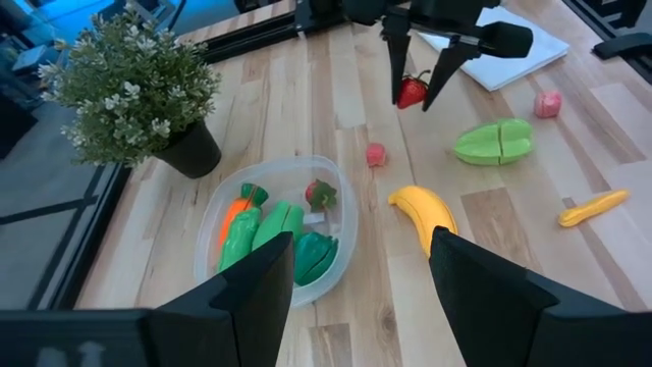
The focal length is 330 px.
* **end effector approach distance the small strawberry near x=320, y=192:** 24.5 centimeters
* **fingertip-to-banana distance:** 23.7 centimeters
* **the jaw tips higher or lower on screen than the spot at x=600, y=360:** higher
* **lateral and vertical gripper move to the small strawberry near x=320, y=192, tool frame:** left: 2.1 centimeters, then down: 7.5 centimeters
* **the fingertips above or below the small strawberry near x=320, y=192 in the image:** below
